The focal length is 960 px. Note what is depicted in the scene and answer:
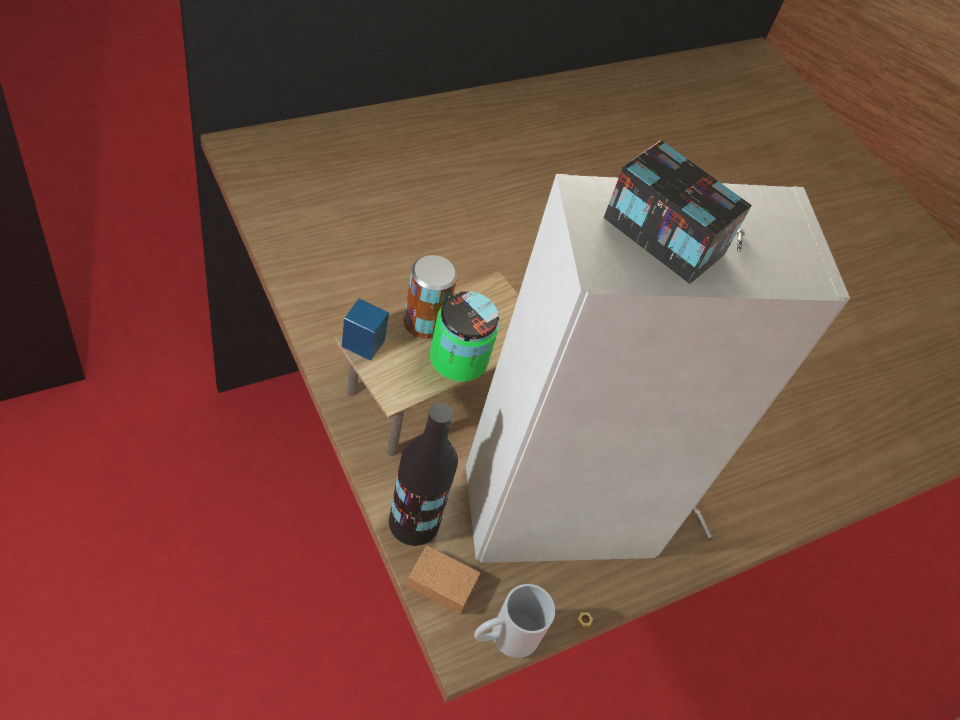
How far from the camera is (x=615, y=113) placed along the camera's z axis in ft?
6.783

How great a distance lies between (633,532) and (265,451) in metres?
1.316

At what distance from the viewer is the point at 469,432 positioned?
1526 mm

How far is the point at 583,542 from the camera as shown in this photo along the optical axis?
1376mm

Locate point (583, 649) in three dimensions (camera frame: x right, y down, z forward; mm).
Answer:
(245, 686, 2267)

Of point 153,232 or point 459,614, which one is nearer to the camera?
point 459,614

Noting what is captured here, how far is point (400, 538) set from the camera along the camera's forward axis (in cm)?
138.9

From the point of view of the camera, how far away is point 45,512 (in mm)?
2245

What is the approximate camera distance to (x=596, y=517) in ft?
4.305

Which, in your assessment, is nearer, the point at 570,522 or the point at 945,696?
the point at 570,522

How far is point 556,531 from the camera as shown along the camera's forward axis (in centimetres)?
133.6

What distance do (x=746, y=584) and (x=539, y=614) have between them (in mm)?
1283

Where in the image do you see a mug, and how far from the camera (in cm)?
(527,615), 135.7 cm

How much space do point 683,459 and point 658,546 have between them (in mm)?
263

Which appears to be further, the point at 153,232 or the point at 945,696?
the point at 153,232

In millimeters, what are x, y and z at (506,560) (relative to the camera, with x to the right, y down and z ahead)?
(39, 294, 1400)

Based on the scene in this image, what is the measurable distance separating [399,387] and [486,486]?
7.52 inches

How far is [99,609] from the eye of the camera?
2.135m

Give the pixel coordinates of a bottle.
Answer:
(424, 480)
